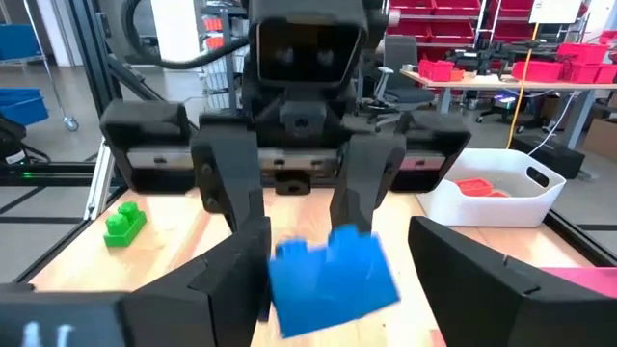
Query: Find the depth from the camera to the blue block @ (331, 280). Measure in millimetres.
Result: 79 millimetres
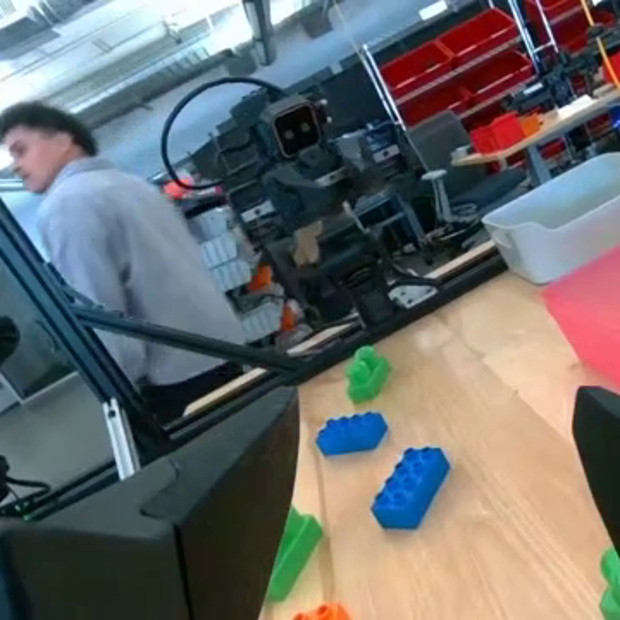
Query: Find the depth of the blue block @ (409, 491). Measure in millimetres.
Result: 383 millimetres
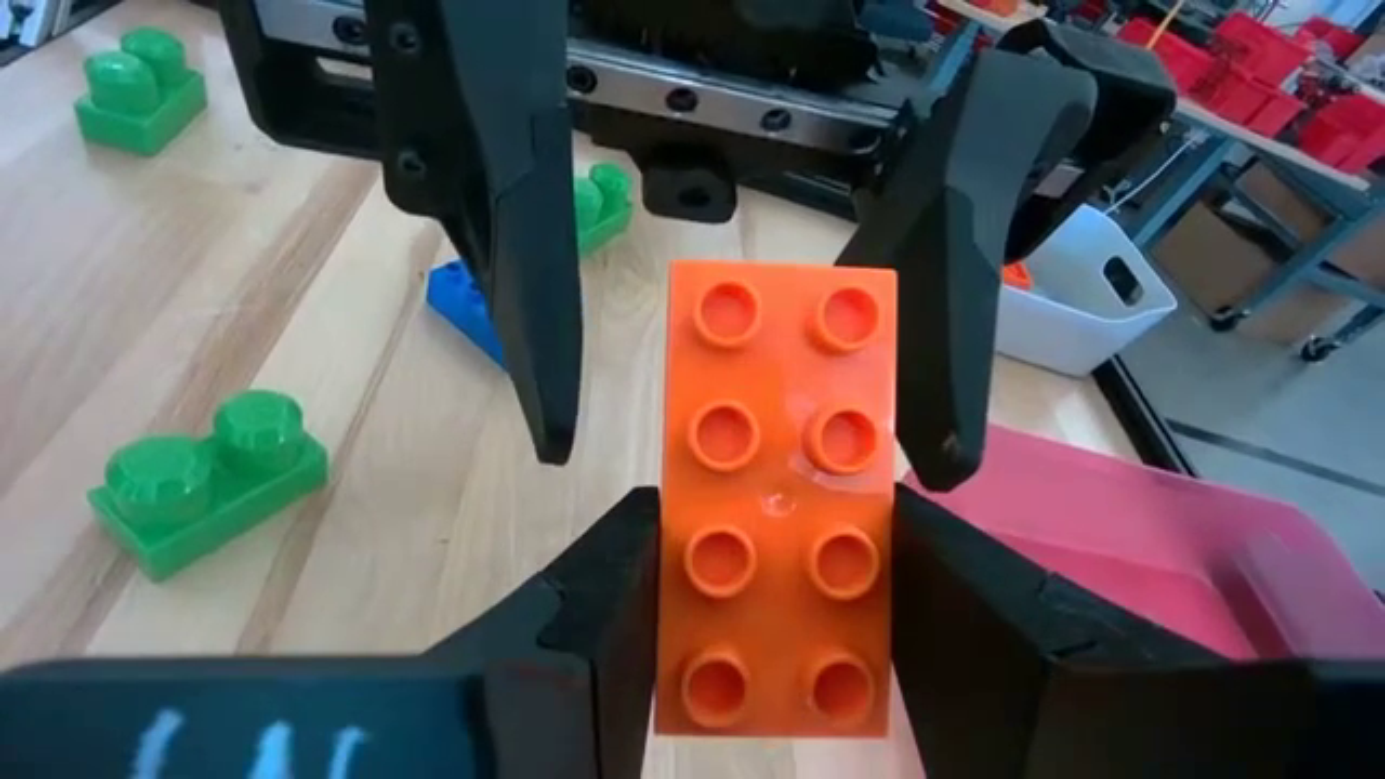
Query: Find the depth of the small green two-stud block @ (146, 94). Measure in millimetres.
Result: 334 millimetres
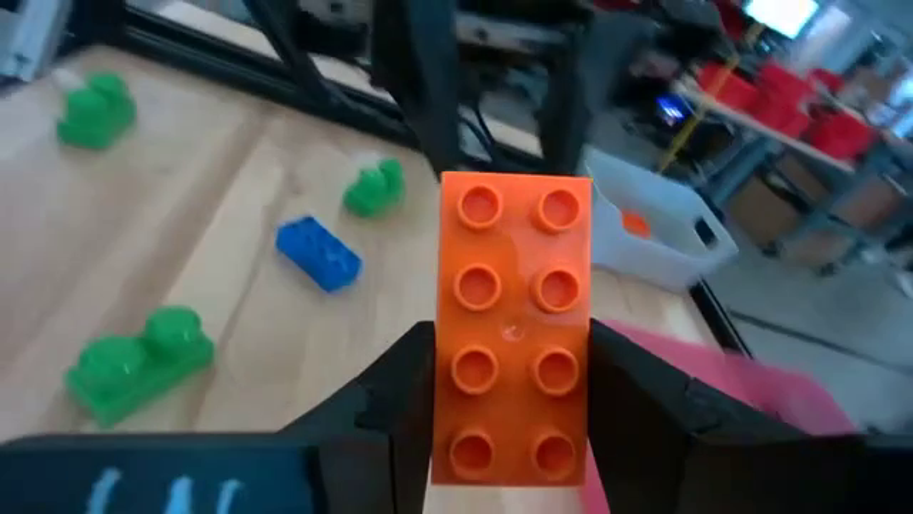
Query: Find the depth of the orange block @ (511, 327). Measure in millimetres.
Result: 95 millimetres
